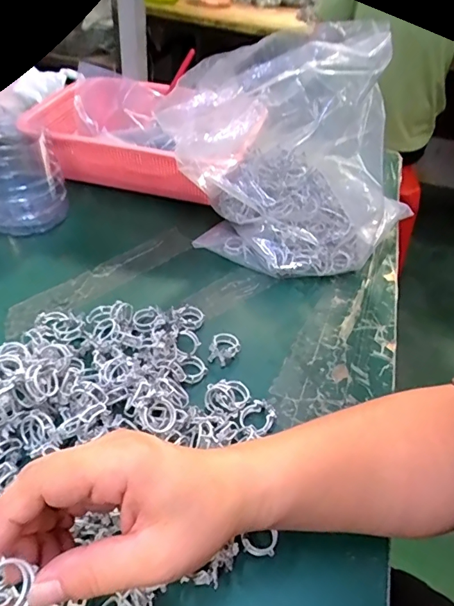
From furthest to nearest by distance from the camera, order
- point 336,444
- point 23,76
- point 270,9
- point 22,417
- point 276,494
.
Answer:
point 270,9, point 23,76, point 22,417, point 336,444, point 276,494

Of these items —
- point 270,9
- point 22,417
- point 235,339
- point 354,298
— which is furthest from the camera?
point 270,9

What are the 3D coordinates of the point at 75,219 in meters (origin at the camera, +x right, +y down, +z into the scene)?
(-0.190, -0.105, 0.562)

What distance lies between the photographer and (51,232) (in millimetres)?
544

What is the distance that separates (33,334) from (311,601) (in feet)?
0.934

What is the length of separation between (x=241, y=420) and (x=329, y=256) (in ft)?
0.734

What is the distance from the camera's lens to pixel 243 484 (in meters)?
0.226

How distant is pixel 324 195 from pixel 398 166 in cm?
20.7

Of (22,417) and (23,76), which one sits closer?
(22,417)

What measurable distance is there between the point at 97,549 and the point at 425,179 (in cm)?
214.0

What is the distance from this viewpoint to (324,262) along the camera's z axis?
0.486m

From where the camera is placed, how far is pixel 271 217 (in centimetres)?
47.8

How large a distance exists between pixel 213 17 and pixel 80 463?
1427 millimetres

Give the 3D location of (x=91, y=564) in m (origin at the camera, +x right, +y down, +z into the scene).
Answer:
(-0.059, 0.113, 0.193)

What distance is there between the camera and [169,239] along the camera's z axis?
0.538 meters

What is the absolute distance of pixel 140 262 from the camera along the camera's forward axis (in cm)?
50.1

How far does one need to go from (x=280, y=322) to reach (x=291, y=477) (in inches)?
8.55

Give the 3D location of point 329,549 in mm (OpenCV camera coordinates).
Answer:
(68, 163, 294)

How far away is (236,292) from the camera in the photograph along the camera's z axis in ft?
1.545

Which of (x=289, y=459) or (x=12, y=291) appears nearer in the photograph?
(x=289, y=459)

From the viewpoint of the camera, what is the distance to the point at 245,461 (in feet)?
0.792

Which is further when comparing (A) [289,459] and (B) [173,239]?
(B) [173,239]

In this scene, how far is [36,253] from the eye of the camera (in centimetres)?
51.4
